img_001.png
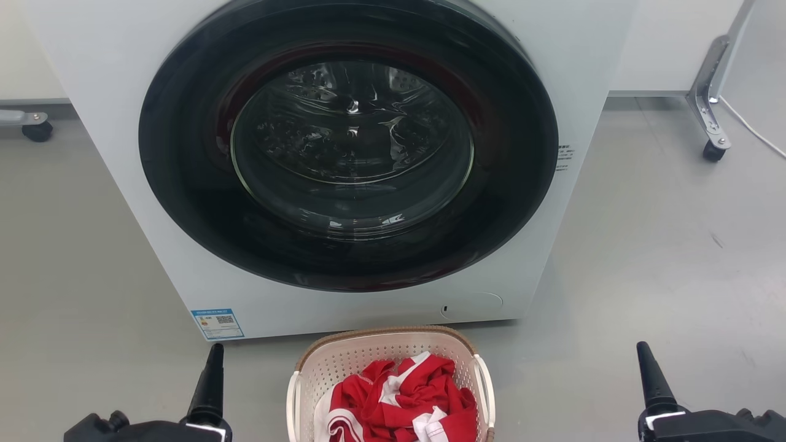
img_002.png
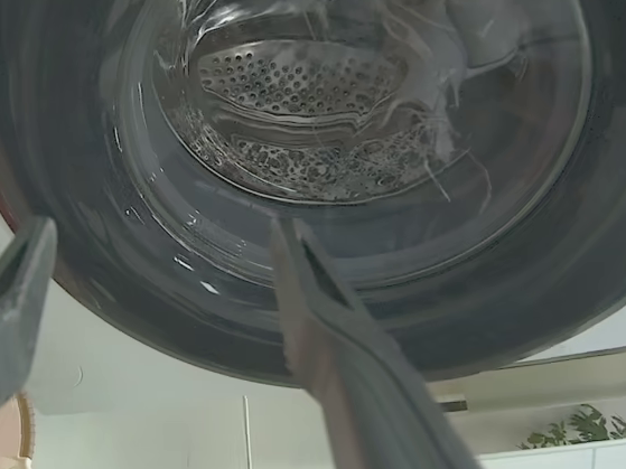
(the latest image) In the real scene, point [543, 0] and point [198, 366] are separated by 36 centimetres, point to point.
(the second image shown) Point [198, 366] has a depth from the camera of 48 centimetres.
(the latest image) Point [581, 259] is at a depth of 43 centimetres.
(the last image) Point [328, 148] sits 44 centimetres from the camera.
